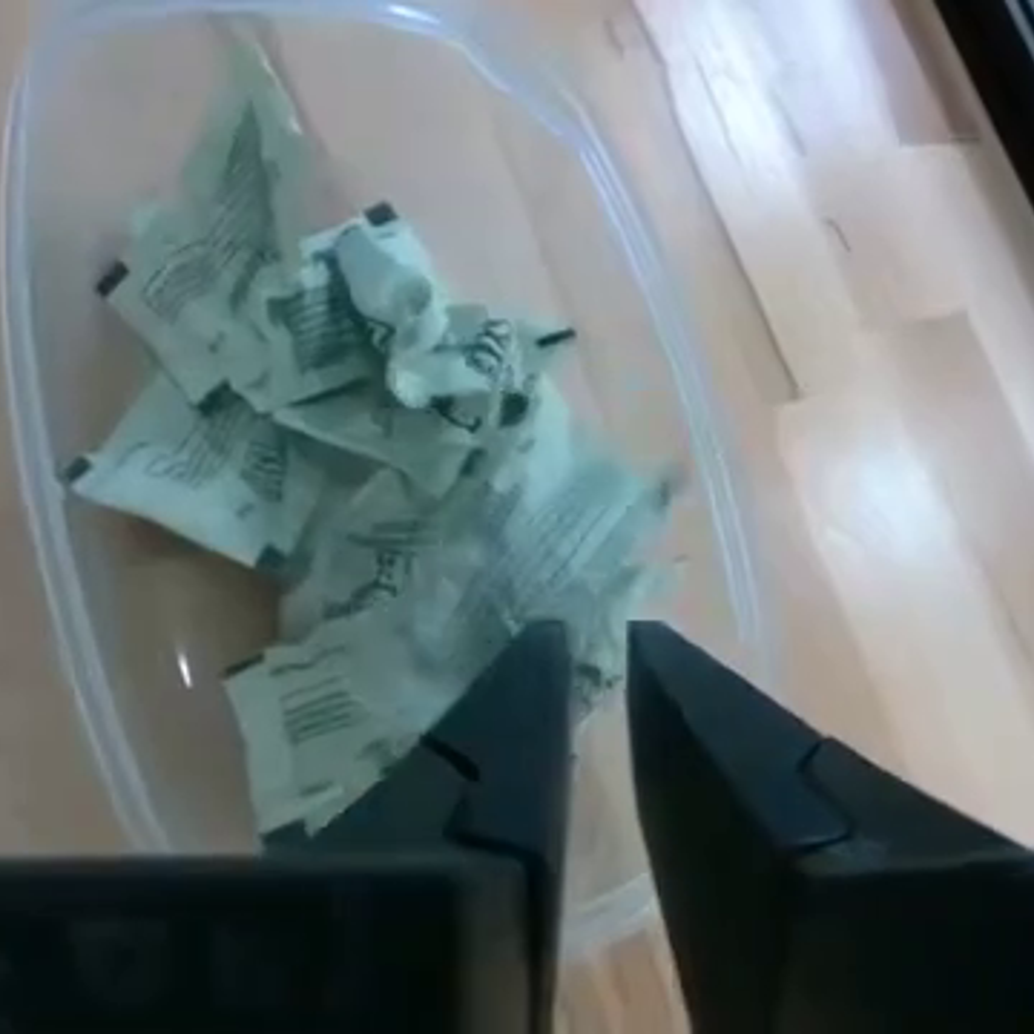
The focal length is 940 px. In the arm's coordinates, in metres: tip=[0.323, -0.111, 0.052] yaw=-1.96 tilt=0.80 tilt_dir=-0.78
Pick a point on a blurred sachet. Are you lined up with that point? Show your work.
Blurred sachet: pixel (578, 532)
Spot straight below the gripper: (452, 738)
Offset right in the picture ~ 0.006 m
Offset up in the picture ~ 0.026 m
Picture right, in the arm's axes = (cos(yaw), sin(yaw)) = (cos(-1.96), sin(-1.96)) = (-0.379, -0.925)
Picture up, in the arm's axes = (-sin(yaw), cos(yaw)) = (0.925, -0.379)
Move = offset right * picture right + offset up * picture up = 0.006 * (-0.379, -0.925) + 0.026 * (0.925, -0.379) = (0.022, -0.015) m
Goal = tip + move = (0.323, -0.111) + (0.022, -0.015) = (0.345, -0.126) m
Length of the move = sqrt(0.022**2 + (-0.015)**2) = 0.027 m
Lined up (within 0.02 m)? 0.027 >= 0.02, so no
